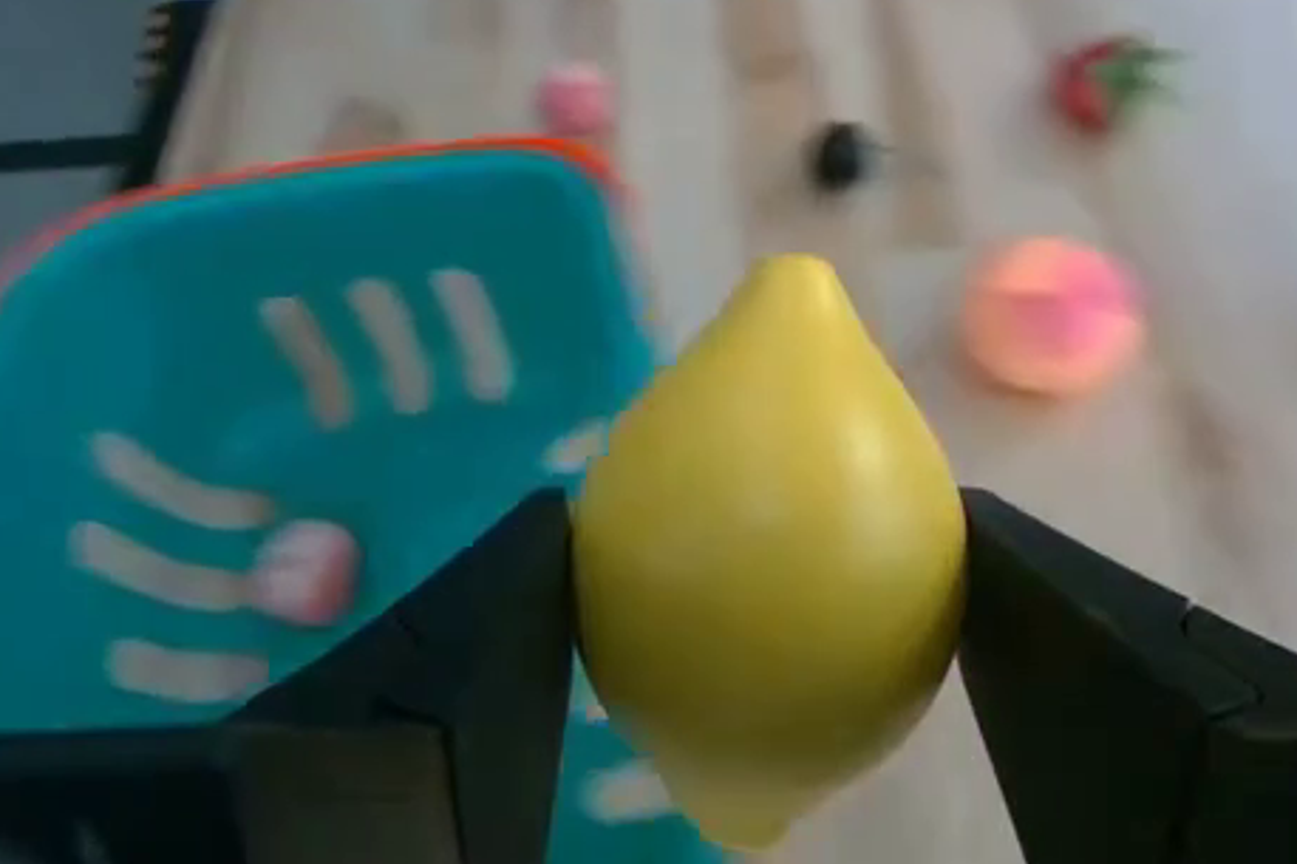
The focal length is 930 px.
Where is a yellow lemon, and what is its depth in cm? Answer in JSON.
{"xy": [766, 582], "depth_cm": 8.6}
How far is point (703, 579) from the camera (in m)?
0.09
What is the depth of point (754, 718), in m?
0.09
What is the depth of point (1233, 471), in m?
0.29
